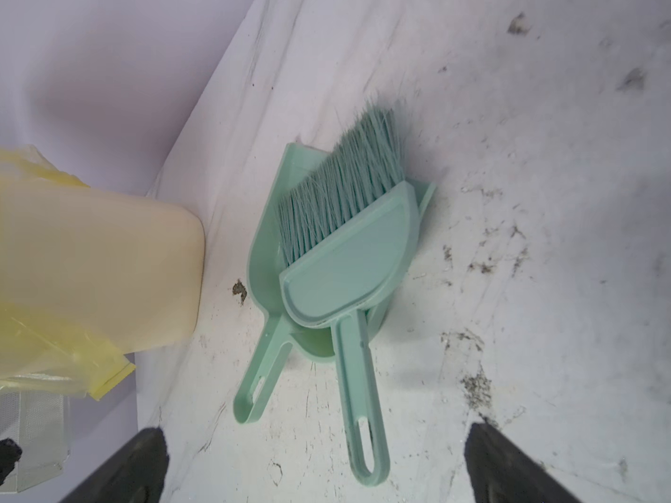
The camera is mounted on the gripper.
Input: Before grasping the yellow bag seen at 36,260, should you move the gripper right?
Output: no
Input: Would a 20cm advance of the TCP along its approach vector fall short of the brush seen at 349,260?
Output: no
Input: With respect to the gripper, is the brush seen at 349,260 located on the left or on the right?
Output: right
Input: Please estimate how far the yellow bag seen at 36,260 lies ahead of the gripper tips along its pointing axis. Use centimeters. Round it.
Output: 22cm
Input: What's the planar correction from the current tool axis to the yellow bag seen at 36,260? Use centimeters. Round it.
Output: left: 26cm, then down: 5cm
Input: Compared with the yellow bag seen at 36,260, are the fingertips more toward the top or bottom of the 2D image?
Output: bottom
